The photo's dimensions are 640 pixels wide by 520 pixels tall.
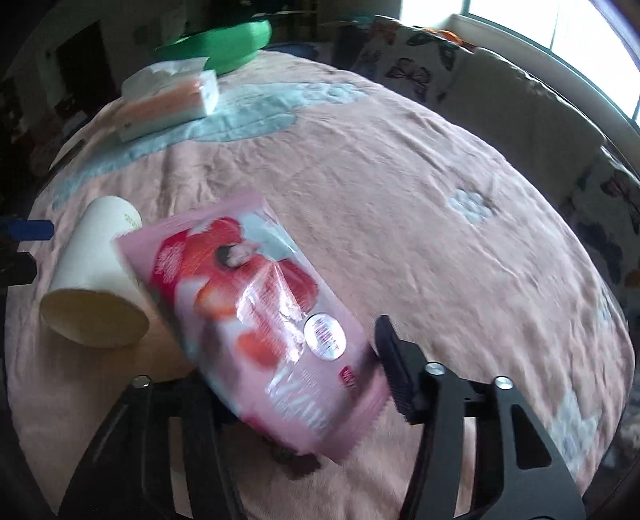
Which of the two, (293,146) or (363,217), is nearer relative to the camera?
(363,217)

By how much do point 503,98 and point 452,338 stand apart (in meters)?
0.890

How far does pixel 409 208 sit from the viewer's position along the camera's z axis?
17.3 centimetres

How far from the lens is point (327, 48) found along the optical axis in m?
1.099

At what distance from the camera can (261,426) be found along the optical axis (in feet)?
0.200

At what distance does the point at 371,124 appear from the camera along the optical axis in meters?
0.243

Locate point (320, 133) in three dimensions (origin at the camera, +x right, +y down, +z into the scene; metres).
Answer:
(-0.002, -0.127, 0.229)

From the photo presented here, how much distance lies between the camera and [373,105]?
0.277m

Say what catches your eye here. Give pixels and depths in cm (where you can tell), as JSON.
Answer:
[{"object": "pink snack wrapper", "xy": [255, 320], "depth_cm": 7.2}, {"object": "paper cup", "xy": [94, 288]}]

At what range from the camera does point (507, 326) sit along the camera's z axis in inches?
4.84

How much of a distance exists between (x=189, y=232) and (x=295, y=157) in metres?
0.153

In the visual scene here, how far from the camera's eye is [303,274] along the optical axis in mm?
90

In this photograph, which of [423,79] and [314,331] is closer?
[314,331]

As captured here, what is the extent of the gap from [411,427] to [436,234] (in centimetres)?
12.6

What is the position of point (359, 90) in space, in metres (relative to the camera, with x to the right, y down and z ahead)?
(0.057, -0.258, 0.313)

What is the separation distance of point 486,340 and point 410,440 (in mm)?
74

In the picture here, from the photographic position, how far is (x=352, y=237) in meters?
0.158

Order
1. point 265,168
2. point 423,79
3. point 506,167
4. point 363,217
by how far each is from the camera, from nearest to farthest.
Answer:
1. point 363,217
2. point 265,168
3. point 506,167
4. point 423,79
